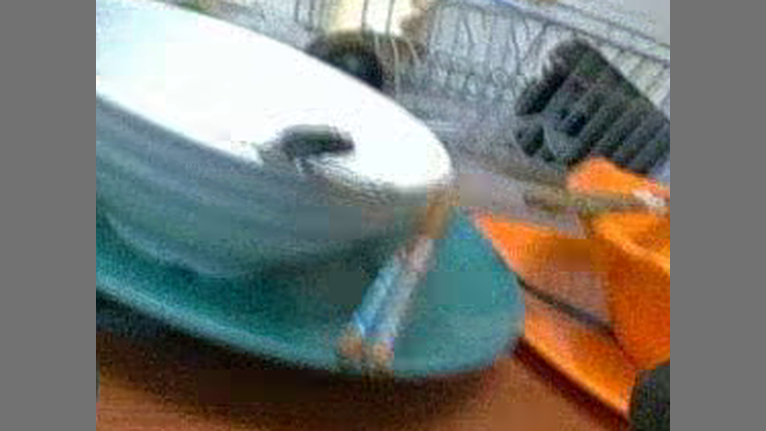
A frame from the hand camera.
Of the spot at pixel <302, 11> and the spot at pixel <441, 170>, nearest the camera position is the spot at pixel <441, 170>.
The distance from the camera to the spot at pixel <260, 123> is 36.4 cm.
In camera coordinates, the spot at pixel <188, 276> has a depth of 28.2 cm.
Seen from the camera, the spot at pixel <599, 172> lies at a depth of 43.6 cm.
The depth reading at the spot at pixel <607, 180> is 43.6 cm.
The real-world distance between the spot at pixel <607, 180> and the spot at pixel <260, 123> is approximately 18.4 cm.
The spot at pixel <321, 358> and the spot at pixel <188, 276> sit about 8.1 cm from each other.
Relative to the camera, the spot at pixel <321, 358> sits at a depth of 22.2 cm.
